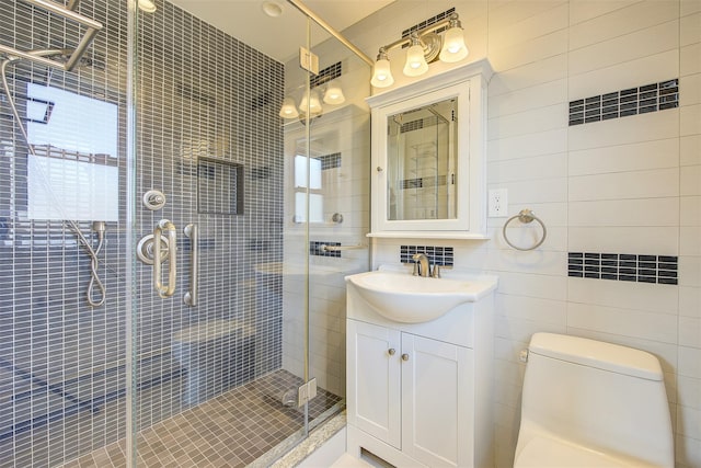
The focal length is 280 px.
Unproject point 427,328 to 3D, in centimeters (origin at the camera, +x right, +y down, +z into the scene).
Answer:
(33, 40, 119)

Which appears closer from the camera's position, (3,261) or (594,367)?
(594,367)

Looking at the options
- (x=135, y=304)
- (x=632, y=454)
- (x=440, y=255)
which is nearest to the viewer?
(x=632, y=454)

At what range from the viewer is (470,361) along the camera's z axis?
3.59 feet

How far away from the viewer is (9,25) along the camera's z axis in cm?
128

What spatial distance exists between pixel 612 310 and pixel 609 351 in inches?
6.4

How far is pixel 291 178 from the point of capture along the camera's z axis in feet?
6.26

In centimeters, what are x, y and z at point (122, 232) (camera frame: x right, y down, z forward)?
(-129, -1, 158)

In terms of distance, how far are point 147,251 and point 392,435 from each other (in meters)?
1.42

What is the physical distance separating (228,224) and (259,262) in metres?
0.33

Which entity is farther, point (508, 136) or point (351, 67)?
point (351, 67)

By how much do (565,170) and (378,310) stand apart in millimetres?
975

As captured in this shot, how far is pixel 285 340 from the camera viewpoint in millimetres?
1903

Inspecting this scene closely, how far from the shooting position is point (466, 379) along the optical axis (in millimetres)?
1102

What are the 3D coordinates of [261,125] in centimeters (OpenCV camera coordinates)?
(-62, -76, 195)

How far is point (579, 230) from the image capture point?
3.70 ft

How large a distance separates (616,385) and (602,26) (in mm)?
1322

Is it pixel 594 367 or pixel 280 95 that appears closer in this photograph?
pixel 594 367

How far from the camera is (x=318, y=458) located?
133 centimetres

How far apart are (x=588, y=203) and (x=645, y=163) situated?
8.0 inches

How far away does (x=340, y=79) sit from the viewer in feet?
5.80

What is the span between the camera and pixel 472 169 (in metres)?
1.32

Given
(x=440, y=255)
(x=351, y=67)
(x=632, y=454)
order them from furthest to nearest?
1. (x=351, y=67)
2. (x=440, y=255)
3. (x=632, y=454)
